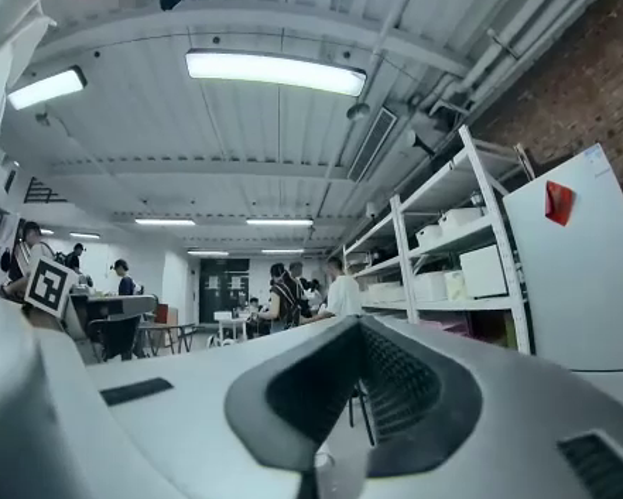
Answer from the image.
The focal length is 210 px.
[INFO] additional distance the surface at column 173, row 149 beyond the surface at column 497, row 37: 1.82 meters.
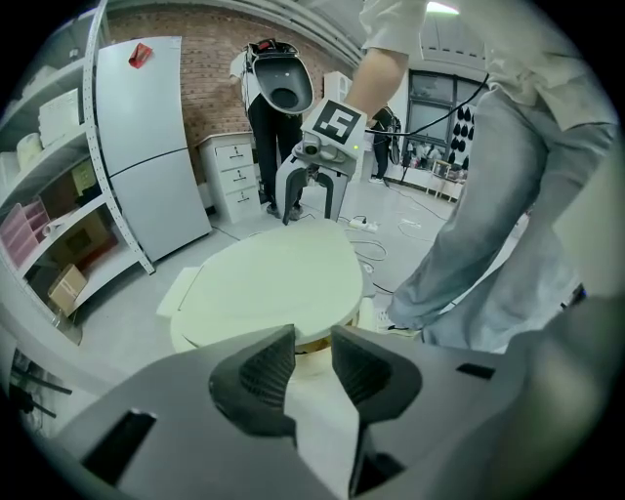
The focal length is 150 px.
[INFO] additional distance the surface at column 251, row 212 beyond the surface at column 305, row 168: 1.11 meters.
